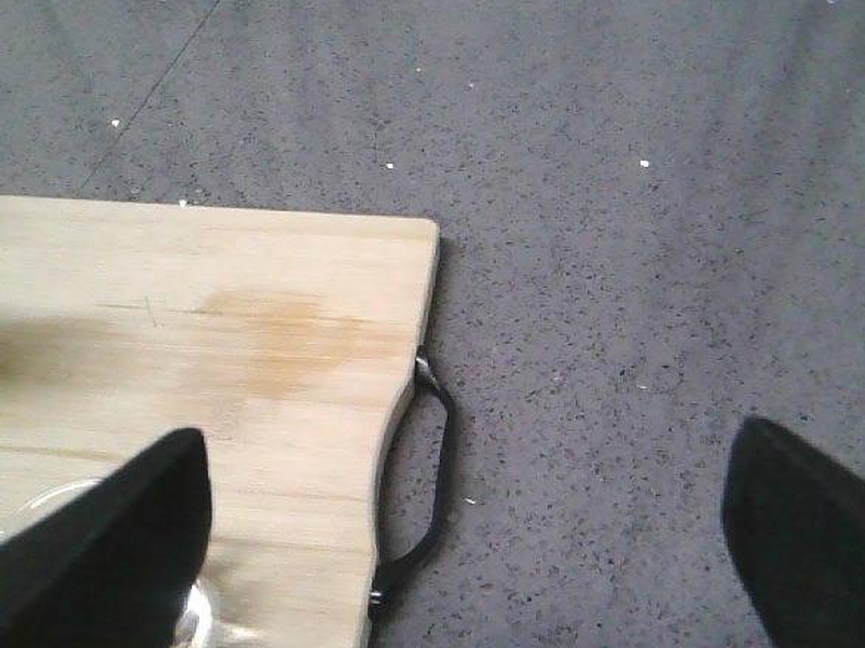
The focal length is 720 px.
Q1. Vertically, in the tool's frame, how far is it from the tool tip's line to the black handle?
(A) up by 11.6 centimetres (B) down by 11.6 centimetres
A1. B

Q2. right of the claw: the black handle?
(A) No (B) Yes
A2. A

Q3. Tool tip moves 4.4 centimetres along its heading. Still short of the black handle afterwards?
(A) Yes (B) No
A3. A

